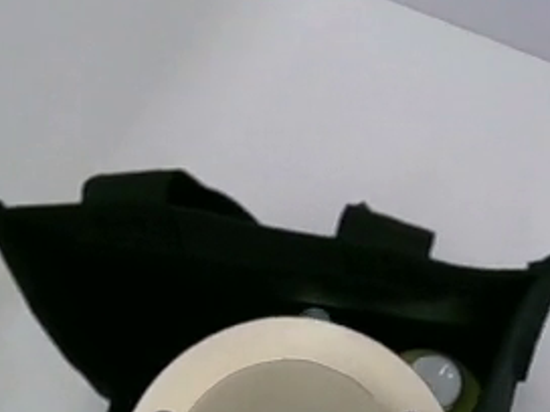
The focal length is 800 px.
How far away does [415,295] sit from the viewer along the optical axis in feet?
1.154

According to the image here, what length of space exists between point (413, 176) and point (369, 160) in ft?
0.130

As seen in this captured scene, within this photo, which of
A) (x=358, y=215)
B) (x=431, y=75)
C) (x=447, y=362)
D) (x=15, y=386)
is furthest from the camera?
(x=431, y=75)

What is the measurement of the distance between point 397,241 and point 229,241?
0.075m

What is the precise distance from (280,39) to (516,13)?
0.678 ft

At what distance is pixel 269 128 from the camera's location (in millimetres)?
695

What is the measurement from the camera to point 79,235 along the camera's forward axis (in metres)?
0.351

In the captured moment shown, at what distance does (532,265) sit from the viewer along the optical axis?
30.4cm

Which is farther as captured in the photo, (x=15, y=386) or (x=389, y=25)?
(x=389, y=25)

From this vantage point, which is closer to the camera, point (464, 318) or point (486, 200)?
point (464, 318)

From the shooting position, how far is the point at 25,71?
74.4 cm

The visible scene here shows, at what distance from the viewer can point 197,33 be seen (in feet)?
2.465

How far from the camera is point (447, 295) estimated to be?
343 millimetres

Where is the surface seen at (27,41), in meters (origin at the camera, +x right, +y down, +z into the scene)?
(-0.226, -0.148, 0.761)

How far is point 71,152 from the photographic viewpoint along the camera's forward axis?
69.7cm

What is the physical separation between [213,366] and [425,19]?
64.7cm

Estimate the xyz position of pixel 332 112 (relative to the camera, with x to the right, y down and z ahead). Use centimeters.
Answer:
(5.0, -7.9, 69.9)

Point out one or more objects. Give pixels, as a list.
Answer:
- yellow-green bottle (439, 382)
